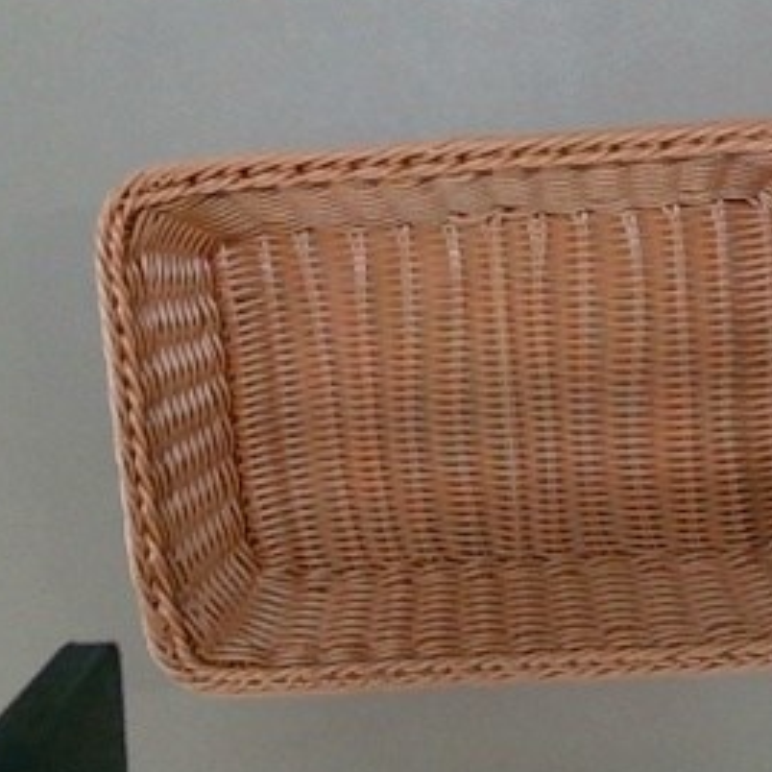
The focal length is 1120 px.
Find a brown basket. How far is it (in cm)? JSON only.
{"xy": [494, 407], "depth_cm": 54.6}
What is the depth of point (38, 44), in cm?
54.5
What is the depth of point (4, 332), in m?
0.556
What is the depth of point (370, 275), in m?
0.542
